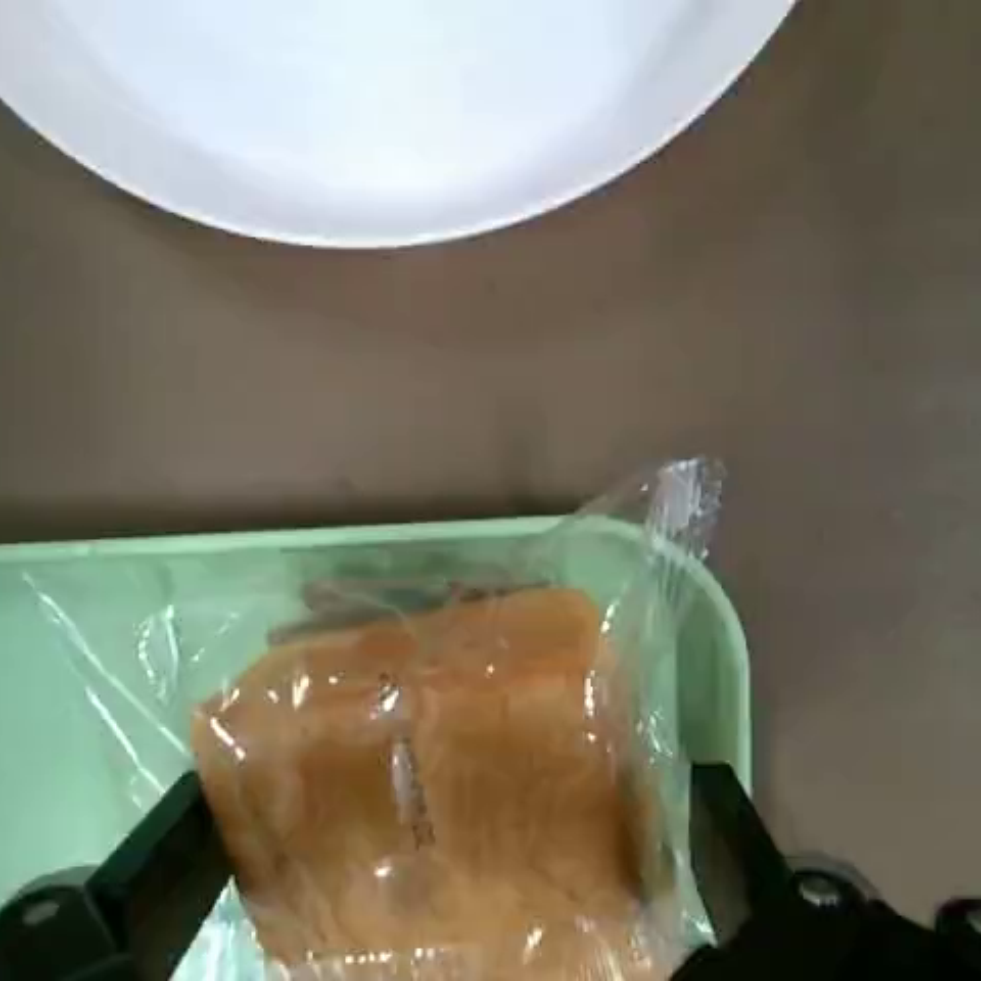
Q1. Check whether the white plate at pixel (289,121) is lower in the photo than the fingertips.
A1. No.

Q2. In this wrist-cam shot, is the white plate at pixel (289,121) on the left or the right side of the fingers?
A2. Should be left.

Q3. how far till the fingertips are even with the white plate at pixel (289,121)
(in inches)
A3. The white plate at pixel (289,121) is 0.8 inches ahead.

